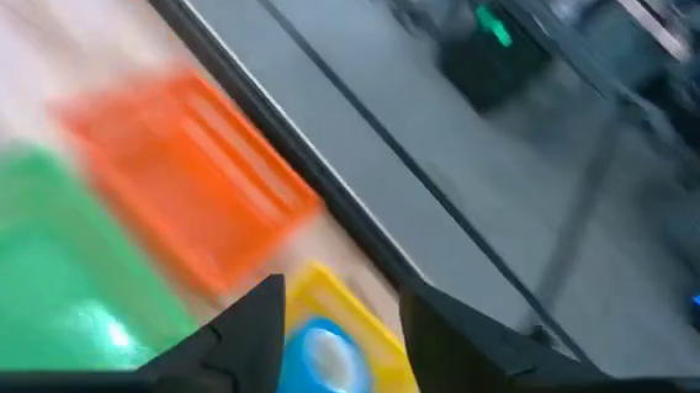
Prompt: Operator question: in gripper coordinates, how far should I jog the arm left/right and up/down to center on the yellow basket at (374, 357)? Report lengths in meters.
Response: Go 0.038 m right and 0.138 m down.

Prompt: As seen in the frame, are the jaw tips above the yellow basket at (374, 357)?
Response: Yes.

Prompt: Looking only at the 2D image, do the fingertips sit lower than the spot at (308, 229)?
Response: Yes.

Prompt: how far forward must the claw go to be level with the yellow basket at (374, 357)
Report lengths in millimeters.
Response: 143 mm in the pointing direction.

